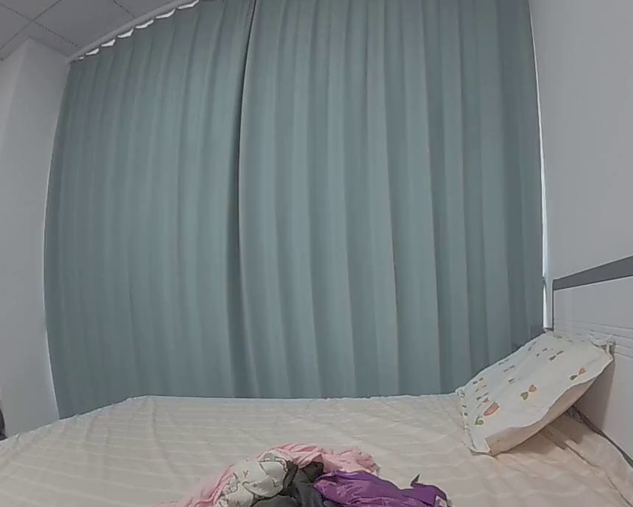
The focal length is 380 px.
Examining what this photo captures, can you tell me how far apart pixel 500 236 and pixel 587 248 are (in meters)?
0.773

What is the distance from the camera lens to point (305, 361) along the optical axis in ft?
6.465

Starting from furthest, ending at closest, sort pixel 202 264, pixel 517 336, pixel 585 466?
pixel 202 264, pixel 517 336, pixel 585 466

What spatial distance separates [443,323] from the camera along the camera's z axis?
5.772 ft

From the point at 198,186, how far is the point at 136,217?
0.499 m

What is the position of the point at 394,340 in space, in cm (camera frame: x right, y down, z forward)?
(37.1, 41.8, 181.7)

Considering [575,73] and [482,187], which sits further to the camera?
[482,187]

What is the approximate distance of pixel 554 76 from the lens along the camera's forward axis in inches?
53.16

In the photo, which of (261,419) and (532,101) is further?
(532,101)

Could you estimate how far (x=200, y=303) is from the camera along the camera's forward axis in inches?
88.57

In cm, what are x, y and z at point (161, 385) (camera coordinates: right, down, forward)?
(-99.6, 74.5, 232.4)

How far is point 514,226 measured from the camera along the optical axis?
66.74 inches

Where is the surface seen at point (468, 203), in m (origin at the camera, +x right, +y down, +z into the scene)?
(0.714, -0.265, 1.786)

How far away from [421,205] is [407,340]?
2.189 ft

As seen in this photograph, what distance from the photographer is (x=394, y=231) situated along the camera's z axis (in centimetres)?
188.9

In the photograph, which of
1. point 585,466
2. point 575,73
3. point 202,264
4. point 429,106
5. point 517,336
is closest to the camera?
point 585,466

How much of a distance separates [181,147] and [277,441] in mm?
1959

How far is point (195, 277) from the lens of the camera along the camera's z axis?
228.4 centimetres

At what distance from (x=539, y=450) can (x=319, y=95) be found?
203.1cm

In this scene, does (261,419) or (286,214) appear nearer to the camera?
(261,419)

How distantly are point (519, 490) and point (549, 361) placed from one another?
37.1 centimetres

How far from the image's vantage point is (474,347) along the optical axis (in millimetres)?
1711

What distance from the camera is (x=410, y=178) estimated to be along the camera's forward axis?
1.897m
